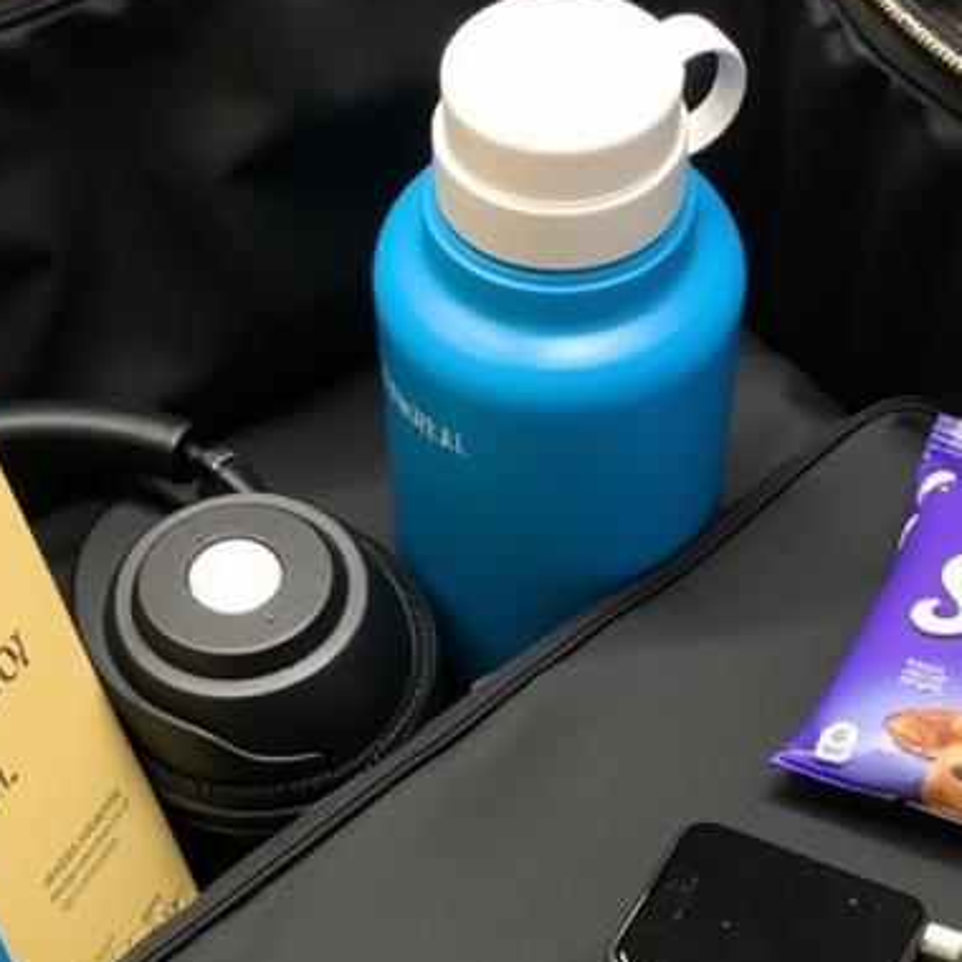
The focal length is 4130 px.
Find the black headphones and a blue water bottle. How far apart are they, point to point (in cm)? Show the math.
Black headphones: pixel (226, 618), depth ≈ 106.1 cm
Blue water bottle: pixel (558, 315), depth ≈ 102.5 cm
Gap in the image plane ≈ 11.1 cm
Depth gap = 106.1 - 102.5 = 3.6 cm
Straight-line distance = √(gap in the image plane² + depth gap²) = √(11.1² + 3.6²) = 11.7 cm
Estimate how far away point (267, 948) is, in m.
1.010
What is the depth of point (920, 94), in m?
1.081
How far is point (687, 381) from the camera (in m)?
1.039
